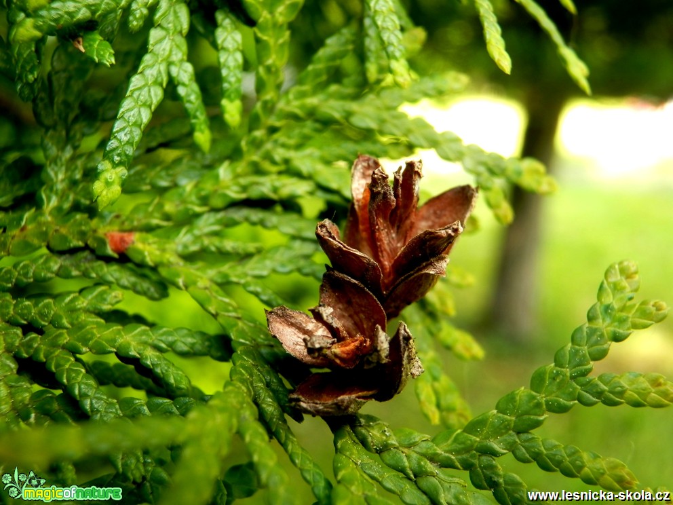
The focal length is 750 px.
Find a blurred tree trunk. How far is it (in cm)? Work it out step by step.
Location: (524, 229)
Edges: (508, 337), (547, 90)
Apparent size = √((547 − 508)² + (337 − 90)²) = 250 px
True size ≈ 140.0 cm
Depth = focal length × true size ÷ apparent size = 750 × 140.0 ÷ 250 = 420.0 cm
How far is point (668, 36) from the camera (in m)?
2.867
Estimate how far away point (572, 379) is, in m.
1.187
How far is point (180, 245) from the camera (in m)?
1.332
